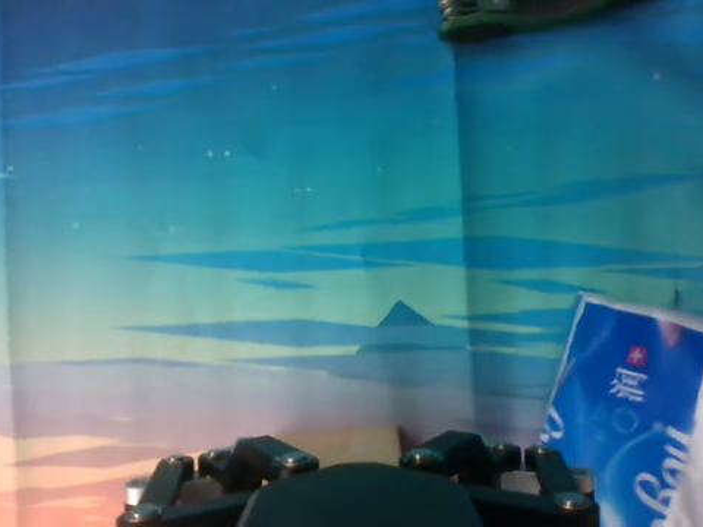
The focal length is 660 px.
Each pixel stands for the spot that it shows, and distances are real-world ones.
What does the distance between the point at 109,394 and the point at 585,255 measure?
0.234 meters

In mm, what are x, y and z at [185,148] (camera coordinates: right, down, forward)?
(-79, -54, 316)

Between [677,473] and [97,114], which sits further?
[97,114]

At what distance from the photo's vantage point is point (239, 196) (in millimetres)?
315

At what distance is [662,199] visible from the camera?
1.013 feet

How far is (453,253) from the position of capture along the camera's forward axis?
12.29 inches

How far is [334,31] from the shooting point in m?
0.313

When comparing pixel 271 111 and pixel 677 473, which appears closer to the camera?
pixel 677 473

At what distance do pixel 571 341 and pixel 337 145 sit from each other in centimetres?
14.1

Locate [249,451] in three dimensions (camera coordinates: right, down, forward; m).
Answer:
(-0.022, 0.041, 0.144)

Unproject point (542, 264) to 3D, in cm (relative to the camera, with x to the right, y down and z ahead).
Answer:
(9.1, 0.0, 31.1)

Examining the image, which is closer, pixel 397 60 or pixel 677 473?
pixel 677 473

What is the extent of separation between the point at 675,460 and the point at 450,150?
0.539 ft

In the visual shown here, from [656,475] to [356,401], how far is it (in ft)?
0.432

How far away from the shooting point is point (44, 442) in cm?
31.9

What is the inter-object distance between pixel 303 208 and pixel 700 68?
0.652 ft

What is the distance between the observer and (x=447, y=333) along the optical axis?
312 millimetres

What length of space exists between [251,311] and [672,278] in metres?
0.200

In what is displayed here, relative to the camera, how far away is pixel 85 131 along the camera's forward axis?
31.7cm

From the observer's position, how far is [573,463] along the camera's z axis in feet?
0.914

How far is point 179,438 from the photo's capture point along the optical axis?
317 mm
